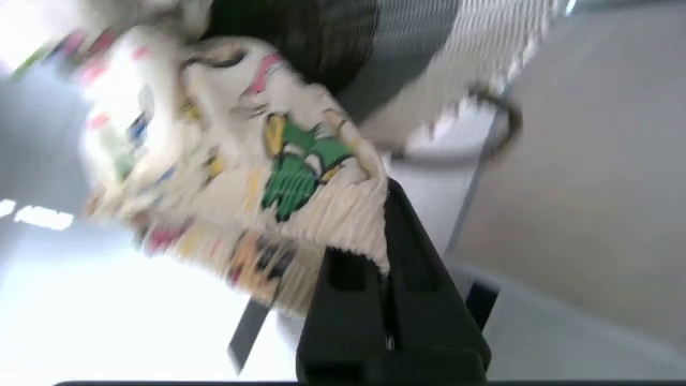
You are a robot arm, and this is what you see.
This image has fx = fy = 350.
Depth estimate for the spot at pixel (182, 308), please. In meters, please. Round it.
Its depth is about 0.69 m.
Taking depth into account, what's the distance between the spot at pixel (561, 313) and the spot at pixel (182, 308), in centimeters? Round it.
87 cm or so.
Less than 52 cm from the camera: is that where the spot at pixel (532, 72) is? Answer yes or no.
No.
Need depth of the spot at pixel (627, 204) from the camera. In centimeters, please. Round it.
Estimated at 77 cm.
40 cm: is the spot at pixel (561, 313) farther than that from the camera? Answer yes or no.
Yes.
